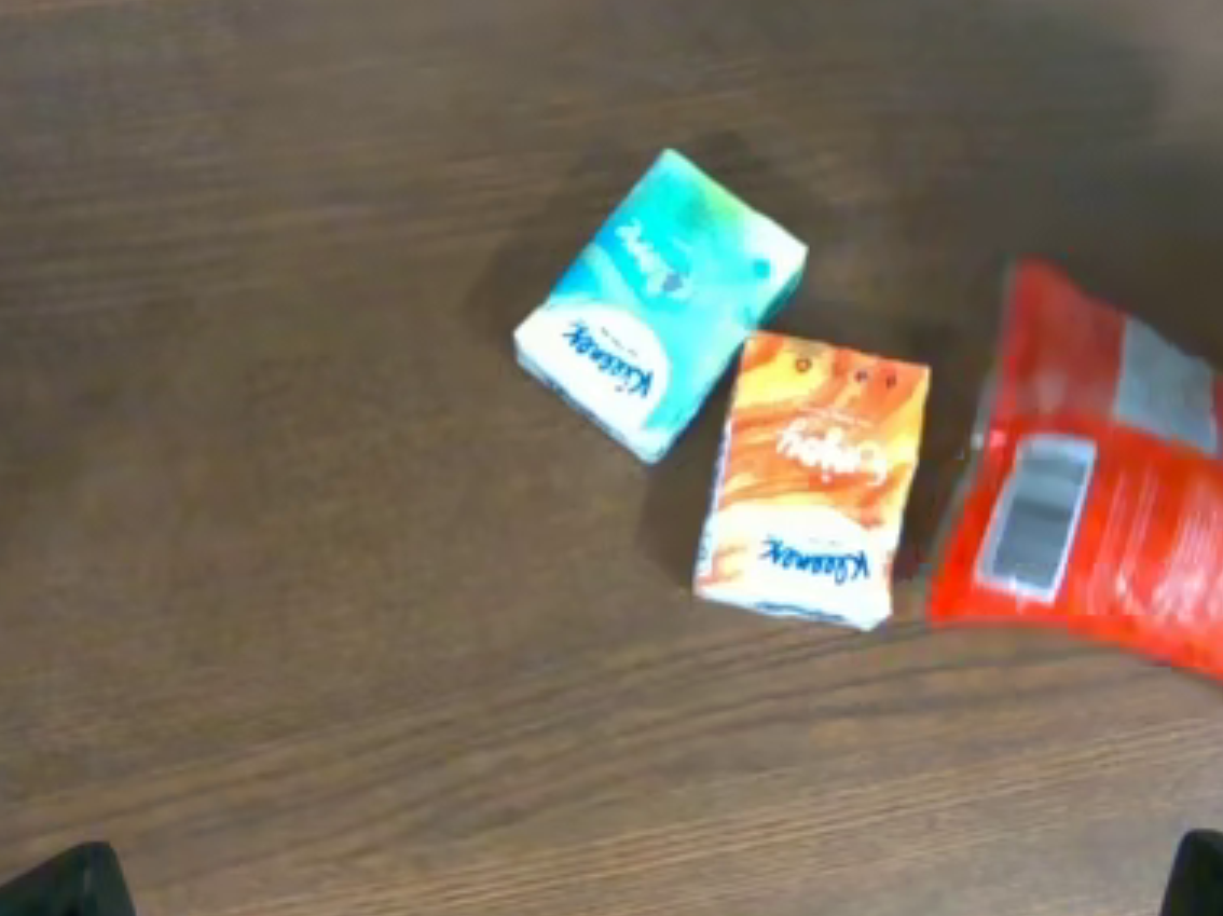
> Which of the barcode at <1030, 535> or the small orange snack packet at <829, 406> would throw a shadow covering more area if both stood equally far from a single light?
the small orange snack packet
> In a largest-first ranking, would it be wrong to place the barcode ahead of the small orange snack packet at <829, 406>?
yes
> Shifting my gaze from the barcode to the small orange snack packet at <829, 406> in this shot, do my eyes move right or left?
left
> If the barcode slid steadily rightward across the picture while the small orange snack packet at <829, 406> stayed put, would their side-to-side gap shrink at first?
no
